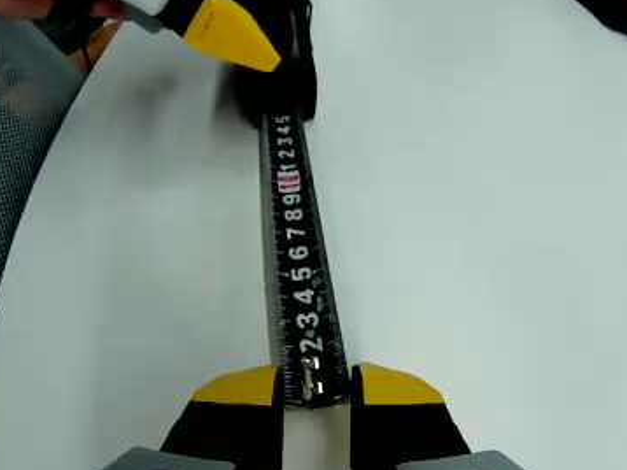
Estimate how far from the lens the tape measure located at <300, 286> is. Measure in millimeters. About 135 mm.
Looking at the tape measure located at <300, 286>, how wide is it (millimeters)? About 24 mm.
